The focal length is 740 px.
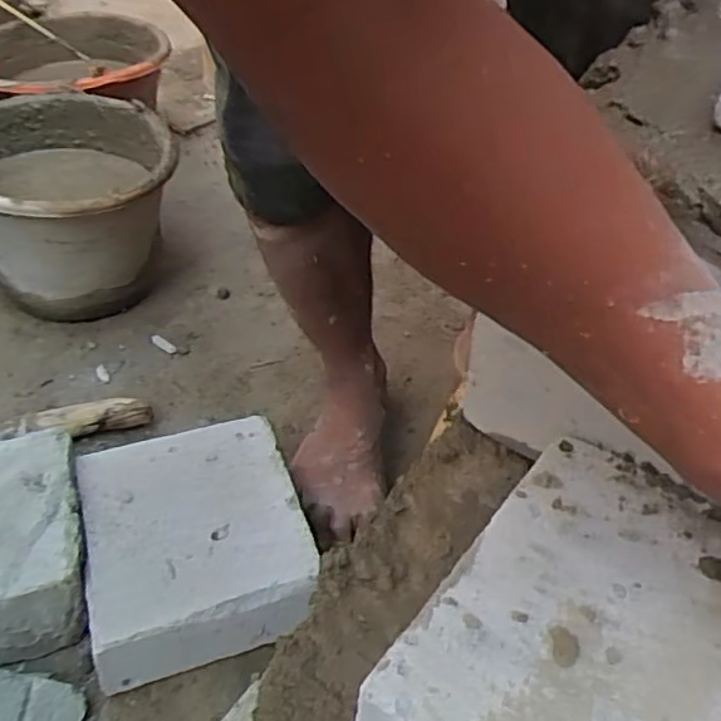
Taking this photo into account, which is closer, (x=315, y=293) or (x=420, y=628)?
(x=420, y=628)

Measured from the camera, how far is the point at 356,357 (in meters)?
0.74

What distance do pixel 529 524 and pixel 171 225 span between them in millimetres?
875

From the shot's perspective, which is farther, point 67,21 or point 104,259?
point 67,21

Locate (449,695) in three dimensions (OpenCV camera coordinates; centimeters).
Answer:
(3.8, 14.4, 31.8)

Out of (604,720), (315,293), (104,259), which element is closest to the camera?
(604,720)

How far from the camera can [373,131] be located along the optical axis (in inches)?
9.43

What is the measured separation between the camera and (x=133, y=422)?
821 millimetres

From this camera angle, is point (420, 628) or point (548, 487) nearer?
point (420, 628)

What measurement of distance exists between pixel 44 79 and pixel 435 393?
0.71 metres

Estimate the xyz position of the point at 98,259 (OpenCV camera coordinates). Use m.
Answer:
(-0.352, -0.136, 0.995)

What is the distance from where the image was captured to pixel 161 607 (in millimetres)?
594

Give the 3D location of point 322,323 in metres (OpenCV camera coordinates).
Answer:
(-0.036, -0.035, 0.692)

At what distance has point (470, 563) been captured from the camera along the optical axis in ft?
1.21

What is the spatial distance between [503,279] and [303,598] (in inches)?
17.09

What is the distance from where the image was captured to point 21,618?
61.4 cm

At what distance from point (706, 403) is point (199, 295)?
835mm

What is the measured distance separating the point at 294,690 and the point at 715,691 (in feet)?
0.68

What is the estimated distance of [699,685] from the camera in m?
0.33

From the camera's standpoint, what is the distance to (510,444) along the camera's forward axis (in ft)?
1.61

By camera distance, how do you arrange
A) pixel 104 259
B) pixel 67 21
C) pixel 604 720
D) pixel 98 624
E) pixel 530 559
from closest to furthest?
pixel 604 720
pixel 530 559
pixel 98 624
pixel 104 259
pixel 67 21

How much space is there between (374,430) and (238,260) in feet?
1.39

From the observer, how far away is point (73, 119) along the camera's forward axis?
101.8 centimetres
